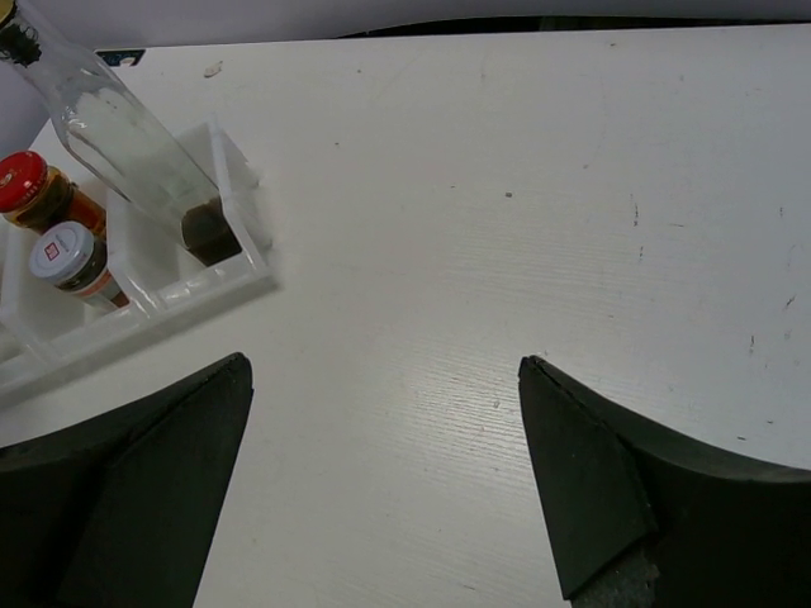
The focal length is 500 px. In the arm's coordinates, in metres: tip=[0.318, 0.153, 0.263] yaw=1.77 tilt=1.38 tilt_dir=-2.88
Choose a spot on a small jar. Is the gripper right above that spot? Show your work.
Small jar: at (69, 256)
Spot straight below the gripper: (490, 487)
Gap right in the picture ≈ -0.350 m
Gap up in the picture ≈ 0.191 m
Picture right, in the arm's axes = (cos(yaw), sin(yaw)) = (cos(1.77), sin(1.77)) = (-0.198, 0.980)
Picture up, in the arm's axes = (-sin(yaw), cos(yaw)) = (-0.980, -0.198)
Move = gap right × picture right + gap up × picture up = -0.350 × (-0.198, 0.980) + 0.191 × (-0.980, -0.198) = (-0.118, -0.381) m
New position = tip + move = (0.318, 0.153) + (-0.118, -0.381) = (0.200, -0.228) m
Distance to move = √((-0.118)² + (-0.381)²) = 0.399 m
Lined up (within 0.02 m)? 0.399 ≥ 0.02, so no
